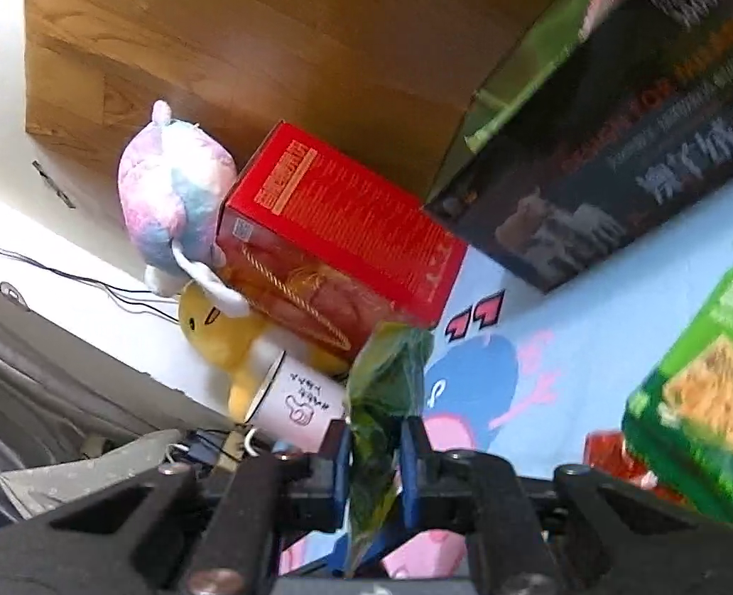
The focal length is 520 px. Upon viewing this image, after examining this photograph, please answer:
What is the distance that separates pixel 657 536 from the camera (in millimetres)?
59

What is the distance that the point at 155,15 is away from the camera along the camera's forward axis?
16.14 inches

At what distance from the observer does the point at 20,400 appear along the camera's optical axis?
1.842 m

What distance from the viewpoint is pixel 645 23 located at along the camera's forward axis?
0.143 metres

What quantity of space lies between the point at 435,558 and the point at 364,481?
0.455 feet

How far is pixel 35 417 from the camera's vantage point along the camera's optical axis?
185.7 cm

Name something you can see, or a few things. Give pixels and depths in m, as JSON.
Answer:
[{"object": "green packet", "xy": [386, 412], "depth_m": 0.131}]

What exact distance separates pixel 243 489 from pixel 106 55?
542 mm

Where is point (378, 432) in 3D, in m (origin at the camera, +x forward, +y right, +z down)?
(0.131, 0.003, 0.034)

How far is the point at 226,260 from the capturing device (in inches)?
18.94

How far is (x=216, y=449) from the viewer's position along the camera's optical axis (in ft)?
2.874

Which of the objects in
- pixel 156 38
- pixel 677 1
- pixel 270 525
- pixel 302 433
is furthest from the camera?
pixel 302 433

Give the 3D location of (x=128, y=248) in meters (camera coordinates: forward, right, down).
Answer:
(0.799, -0.387, -0.082)

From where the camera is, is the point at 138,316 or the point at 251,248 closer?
the point at 251,248

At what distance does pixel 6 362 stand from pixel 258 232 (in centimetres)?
103.5

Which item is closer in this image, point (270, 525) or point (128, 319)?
point (270, 525)

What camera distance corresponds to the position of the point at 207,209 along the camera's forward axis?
1.540 feet

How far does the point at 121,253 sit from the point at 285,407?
480 mm
